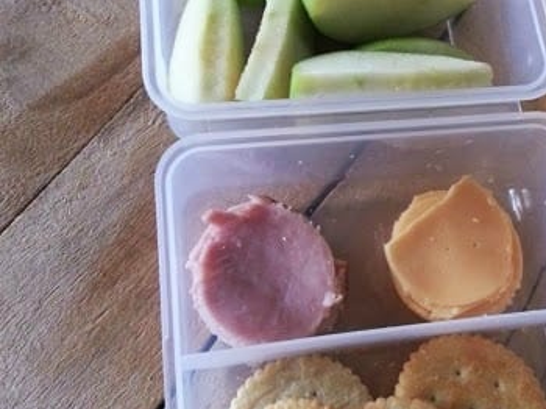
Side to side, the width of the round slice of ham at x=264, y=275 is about 46 millimeters.
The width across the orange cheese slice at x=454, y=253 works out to 44 millimeters.
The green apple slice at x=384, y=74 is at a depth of 444 millimeters.
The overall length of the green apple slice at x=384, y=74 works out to 63 millimeters.
